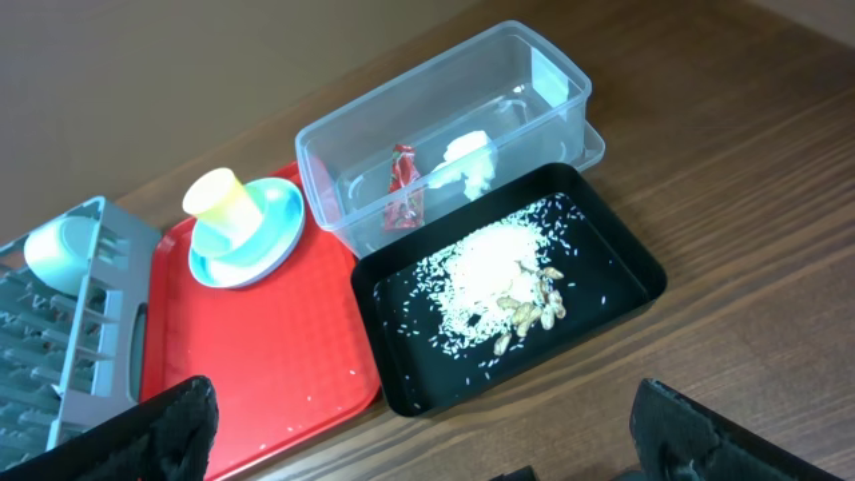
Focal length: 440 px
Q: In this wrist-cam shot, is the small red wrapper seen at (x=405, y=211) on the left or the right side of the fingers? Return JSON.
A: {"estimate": "left"}
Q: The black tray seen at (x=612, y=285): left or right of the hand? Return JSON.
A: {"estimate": "right"}
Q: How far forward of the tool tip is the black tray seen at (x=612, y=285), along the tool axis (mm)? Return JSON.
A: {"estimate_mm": 286}
